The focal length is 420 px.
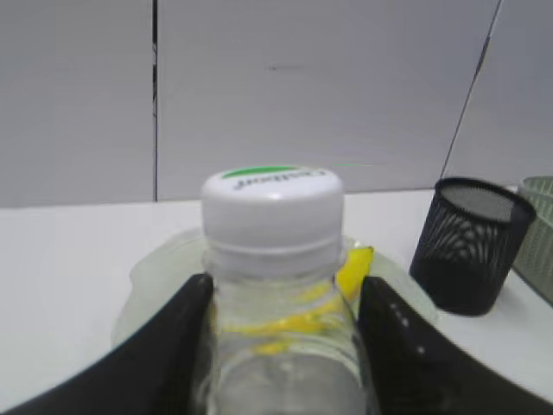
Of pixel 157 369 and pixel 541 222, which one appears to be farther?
pixel 541 222

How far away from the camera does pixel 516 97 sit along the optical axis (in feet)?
1.91

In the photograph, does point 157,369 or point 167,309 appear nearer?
point 157,369

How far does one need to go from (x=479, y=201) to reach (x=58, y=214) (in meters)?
0.41

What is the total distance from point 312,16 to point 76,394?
440 millimetres

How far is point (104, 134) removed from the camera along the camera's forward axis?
432 millimetres

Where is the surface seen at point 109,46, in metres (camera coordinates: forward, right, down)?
(0.397, -0.155, -0.135)

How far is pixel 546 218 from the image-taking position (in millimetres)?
390

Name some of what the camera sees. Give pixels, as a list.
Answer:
- bottle (272, 208)

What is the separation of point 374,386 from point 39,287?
0.32 meters

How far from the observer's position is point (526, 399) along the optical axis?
2.52 inches

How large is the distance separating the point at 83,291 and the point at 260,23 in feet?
0.98

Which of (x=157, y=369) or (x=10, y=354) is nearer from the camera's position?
(x=157, y=369)

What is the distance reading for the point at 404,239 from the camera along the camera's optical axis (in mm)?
470

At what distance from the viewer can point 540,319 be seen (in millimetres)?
376

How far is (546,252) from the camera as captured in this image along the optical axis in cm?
39.0

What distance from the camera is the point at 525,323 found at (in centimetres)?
36.9

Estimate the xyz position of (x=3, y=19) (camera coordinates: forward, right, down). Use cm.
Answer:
(36.2, -23.2, -14.7)
